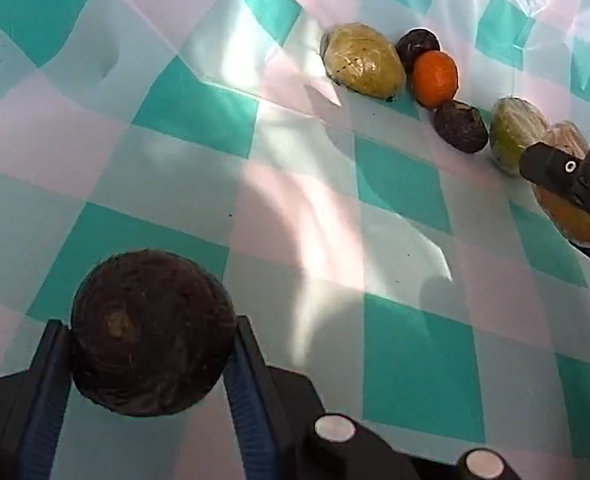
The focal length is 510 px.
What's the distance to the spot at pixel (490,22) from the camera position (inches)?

roughly 15.6 in

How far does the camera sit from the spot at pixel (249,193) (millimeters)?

roughly 213 mm

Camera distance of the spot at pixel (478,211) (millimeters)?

roughly 283 mm

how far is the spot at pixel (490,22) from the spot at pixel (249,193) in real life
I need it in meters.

roughly 0.313 m

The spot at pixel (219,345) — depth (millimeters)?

roughly 111 mm

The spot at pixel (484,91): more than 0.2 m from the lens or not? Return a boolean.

true

